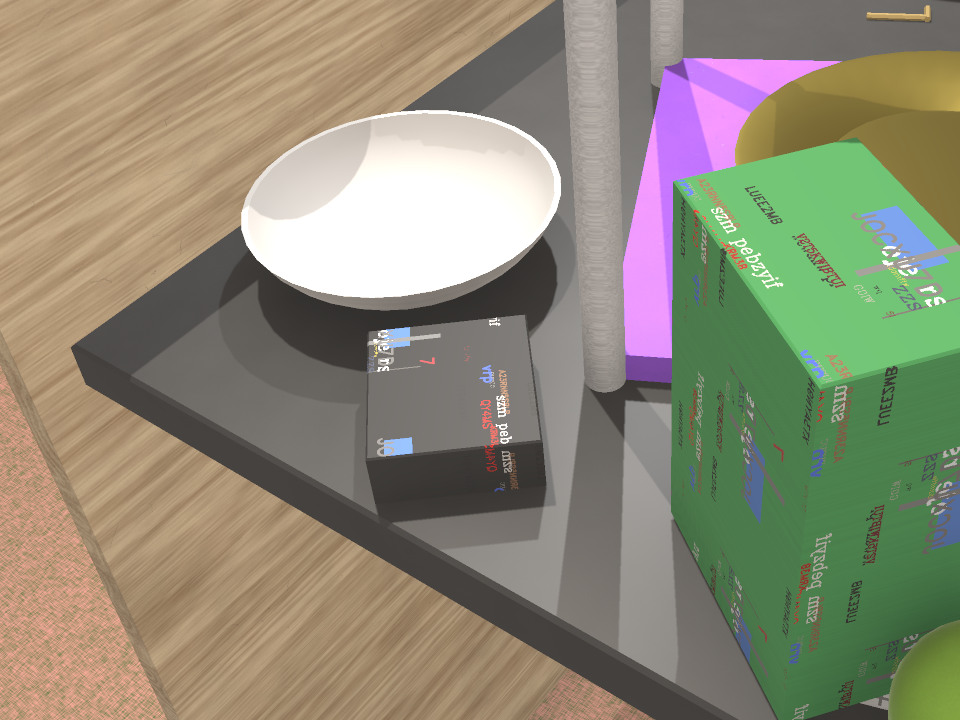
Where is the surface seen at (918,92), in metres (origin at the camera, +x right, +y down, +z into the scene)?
(0.230, -0.140, 0.667)

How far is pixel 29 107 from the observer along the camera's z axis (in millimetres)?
602

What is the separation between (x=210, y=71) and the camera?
683 millimetres

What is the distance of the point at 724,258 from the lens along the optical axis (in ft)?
1.20

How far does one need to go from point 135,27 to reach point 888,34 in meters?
0.43

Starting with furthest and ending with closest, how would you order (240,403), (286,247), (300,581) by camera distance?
(300,581)
(286,247)
(240,403)

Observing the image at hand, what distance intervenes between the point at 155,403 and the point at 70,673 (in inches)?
39.02

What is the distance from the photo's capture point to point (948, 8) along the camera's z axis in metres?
0.78

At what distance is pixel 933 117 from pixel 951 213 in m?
0.08

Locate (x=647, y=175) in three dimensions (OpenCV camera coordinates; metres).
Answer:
(0.085, -0.094, 0.649)

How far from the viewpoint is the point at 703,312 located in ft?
1.30

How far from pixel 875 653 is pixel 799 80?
362 mm

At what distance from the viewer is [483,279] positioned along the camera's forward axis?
0.57 meters

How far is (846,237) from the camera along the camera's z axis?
0.36 m

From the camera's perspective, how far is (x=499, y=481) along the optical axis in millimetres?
514

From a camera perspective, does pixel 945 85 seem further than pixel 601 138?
Yes

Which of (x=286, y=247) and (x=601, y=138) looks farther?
(x=286, y=247)
